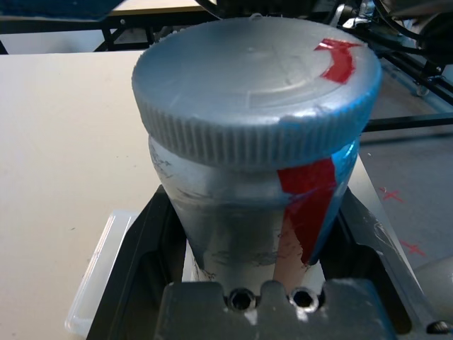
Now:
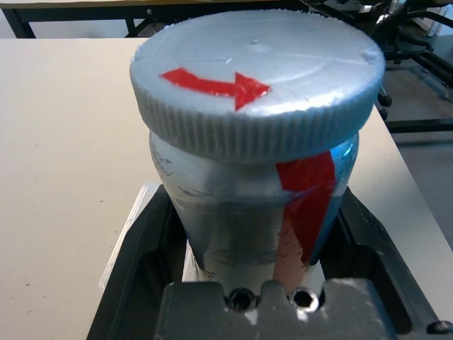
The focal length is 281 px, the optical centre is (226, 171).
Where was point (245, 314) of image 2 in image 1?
on the gripper
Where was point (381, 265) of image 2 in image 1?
on the gripper
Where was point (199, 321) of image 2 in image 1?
on the gripper
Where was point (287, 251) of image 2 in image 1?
on the gripper
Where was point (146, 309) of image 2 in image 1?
on the gripper
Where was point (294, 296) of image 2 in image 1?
on the gripper
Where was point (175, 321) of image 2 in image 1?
on the gripper
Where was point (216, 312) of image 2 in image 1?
on the gripper
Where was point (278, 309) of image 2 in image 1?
on the gripper
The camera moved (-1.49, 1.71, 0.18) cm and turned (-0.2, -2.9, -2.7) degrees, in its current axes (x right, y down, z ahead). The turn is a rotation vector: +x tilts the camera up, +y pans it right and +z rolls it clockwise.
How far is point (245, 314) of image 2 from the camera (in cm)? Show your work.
Match in image 1: it moves with the camera, so can't triangulate
Depth by eye ≈ 6.0 cm
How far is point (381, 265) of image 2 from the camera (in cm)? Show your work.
Match in image 1: it moves with the camera, so can't triangulate
Depth by eye ≈ 7.6 cm
